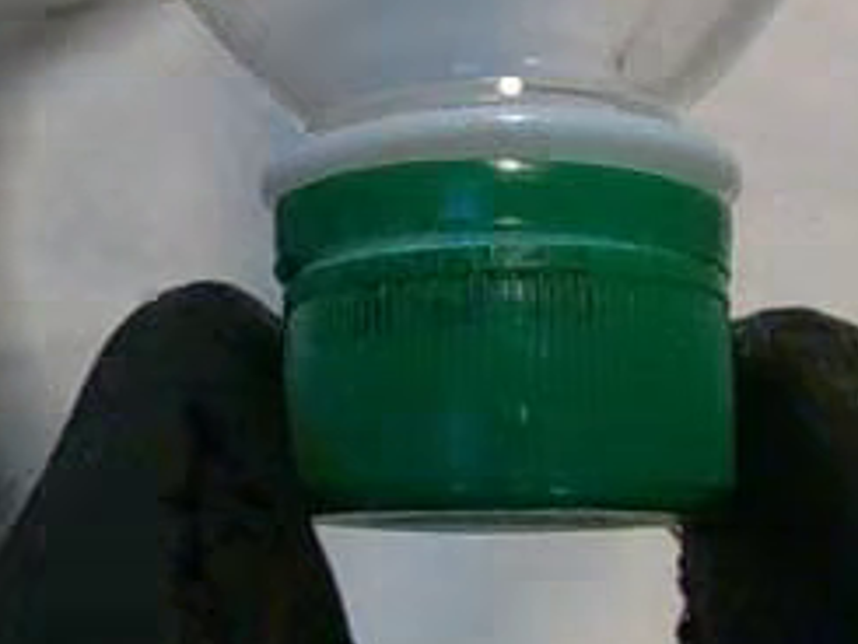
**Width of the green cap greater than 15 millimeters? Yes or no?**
Yes

